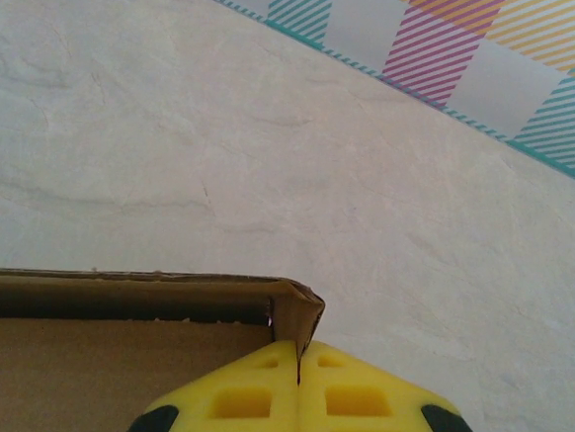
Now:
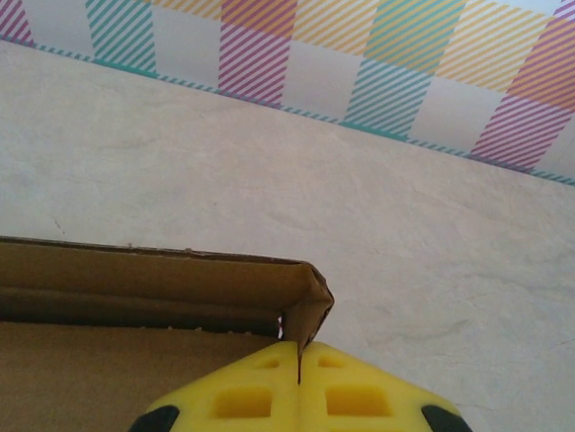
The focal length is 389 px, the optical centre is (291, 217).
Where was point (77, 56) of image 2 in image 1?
[251, 14]
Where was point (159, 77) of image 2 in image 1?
[323, 50]
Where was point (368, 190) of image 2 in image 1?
[524, 233]
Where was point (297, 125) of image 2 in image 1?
[460, 135]
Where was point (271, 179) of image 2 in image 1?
[418, 194]
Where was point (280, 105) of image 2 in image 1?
[443, 106]
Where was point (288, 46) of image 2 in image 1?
[477, 45]
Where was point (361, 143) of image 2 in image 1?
[529, 174]
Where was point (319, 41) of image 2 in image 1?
[518, 45]
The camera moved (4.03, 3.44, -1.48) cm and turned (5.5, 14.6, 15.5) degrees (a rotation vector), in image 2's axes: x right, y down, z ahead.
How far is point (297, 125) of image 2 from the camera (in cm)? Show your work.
Match in image 1: (460, 135)
Lens distortion: small
Without the rotation = (460, 135) rotated by (-5.5, -14.6, -15.5) degrees = (331, 151)
Shift in x = 331 - 297 = 34 px
Pixels from centre = 331 - 291 = 40 px
Depth = (focal length × move right - pixels from centre × move ahead) / shift = (389 × 4.03 - 40 × (-1.48)) / 34 = (1567.67 - (-59.2)) / 34 = 1626.87 / 34 = 47.8 cm
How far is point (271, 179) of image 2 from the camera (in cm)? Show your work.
Match in image 1: (418, 194)
Lens distortion: small
Without the rotation = (418, 194) rotated by (-5.5, -14.6, -15.5) degrees = (310, 213)
Shift in x = 310 - 271 = 39 px
Pixels from centre = 310 - 291 = 19 px
Depth = (focal length × move right - pixels from centre × move ahead) / shift = (389 × 4.03 - 19 × (-1.48)) / 39 = (1567.67 - (-28.12)) / 39 = 1595.79 / 39 = 40.9 cm
